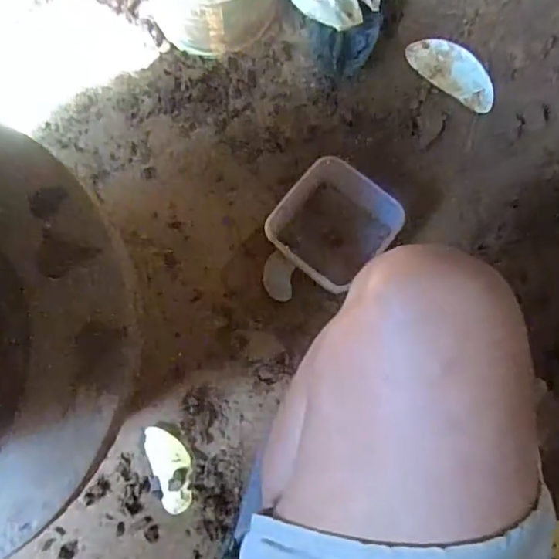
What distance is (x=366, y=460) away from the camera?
33.0 centimetres

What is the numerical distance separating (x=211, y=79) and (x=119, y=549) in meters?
0.63

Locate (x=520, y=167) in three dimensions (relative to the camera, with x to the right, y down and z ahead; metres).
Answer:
(0.319, -0.148, 0.708)

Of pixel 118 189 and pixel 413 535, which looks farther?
pixel 118 189

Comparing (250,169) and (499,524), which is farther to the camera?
(250,169)

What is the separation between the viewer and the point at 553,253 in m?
0.68

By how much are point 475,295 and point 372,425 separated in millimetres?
101

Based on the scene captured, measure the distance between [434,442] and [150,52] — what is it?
2.118 ft

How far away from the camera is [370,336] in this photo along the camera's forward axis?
0.33 meters

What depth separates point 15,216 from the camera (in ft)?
1.43

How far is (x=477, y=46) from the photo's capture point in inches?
29.67

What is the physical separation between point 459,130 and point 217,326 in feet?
1.39

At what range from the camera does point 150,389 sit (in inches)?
26.95

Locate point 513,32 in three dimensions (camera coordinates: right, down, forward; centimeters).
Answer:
(33.2, -34.9, 75.5)

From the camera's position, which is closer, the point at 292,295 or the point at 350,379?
the point at 350,379

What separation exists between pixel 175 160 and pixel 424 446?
53.9 centimetres

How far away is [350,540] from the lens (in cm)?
33.3

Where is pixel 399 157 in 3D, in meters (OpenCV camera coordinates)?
(0.162, -0.165, 0.720)

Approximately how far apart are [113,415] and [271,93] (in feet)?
1.64

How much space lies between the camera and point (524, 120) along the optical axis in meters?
0.73

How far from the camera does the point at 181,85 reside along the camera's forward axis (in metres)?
0.73
